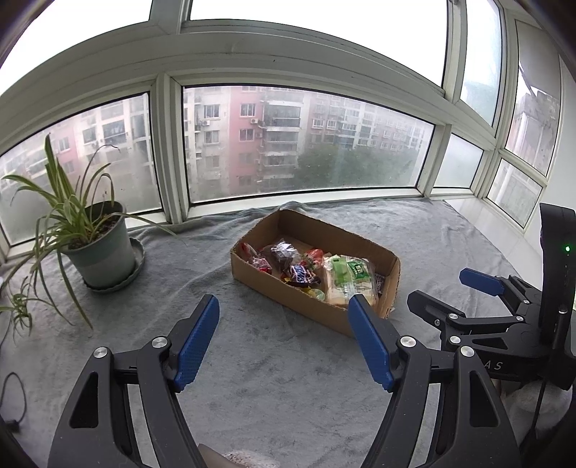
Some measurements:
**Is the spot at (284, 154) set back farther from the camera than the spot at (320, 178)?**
No

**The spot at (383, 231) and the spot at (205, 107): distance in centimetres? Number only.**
51.0

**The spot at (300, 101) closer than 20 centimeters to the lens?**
No

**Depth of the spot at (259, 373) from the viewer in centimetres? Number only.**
24.6

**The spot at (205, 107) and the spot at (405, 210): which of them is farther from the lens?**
spot at (405, 210)

